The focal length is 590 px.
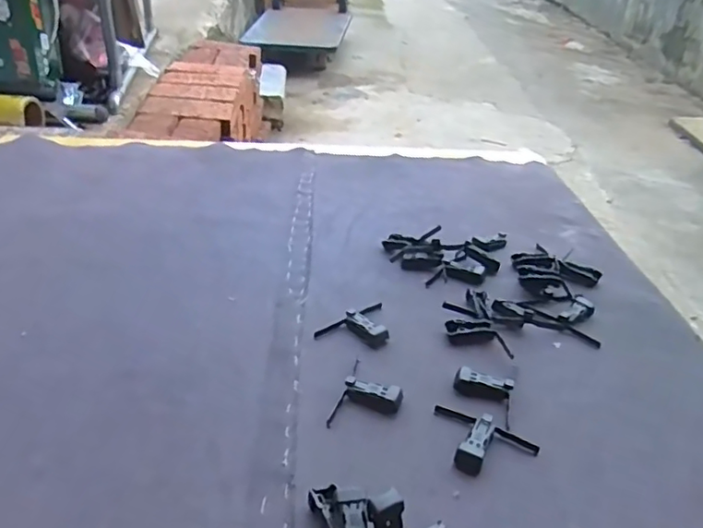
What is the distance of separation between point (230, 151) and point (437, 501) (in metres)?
0.676

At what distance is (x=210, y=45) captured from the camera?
6.268 feet

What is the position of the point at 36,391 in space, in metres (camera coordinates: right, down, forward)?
(-0.259, 0.105, 0.483)

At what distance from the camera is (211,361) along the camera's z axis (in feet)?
1.728

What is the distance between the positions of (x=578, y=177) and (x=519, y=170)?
1.136 metres

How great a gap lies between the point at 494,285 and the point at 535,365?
0.422 feet

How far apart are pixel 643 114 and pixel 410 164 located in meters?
1.913

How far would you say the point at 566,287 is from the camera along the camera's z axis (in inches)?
24.73

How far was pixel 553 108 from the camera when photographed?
2.522 meters

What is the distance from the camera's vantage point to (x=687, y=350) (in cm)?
56.8

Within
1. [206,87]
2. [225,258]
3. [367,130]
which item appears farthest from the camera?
[367,130]

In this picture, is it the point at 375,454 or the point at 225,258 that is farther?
the point at 225,258

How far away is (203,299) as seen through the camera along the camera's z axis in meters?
0.603

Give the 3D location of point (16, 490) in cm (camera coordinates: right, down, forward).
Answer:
(-23.0, 15.5, 40.3)

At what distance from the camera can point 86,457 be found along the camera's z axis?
43.3cm

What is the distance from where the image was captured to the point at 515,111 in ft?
8.061

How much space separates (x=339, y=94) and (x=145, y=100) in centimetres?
122.1

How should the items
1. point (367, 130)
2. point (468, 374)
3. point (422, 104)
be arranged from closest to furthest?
point (468, 374), point (367, 130), point (422, 104)

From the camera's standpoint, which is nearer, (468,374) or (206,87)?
(468,374)

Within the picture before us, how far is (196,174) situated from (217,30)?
5.698 ft

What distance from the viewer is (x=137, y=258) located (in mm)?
649

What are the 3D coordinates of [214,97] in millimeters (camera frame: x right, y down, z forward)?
(-356, -433, 1527)

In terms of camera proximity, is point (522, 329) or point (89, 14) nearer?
point (522, 329)
